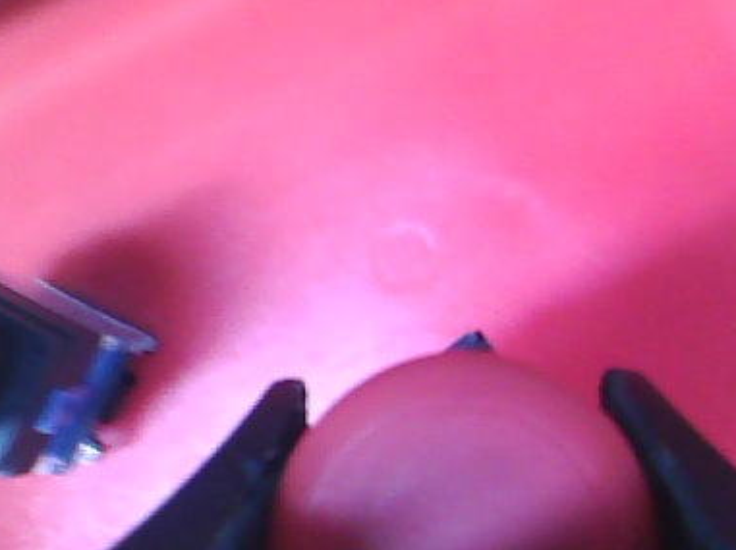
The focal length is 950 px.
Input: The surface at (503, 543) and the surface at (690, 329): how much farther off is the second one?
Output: Just about 10.7 centimeters.
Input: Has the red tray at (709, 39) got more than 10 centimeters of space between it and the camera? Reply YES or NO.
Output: YES
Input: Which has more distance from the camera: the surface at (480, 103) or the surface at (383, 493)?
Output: I'd go with the surface at (480, 103).
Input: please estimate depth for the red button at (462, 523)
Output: Around 8.7 centimeters.
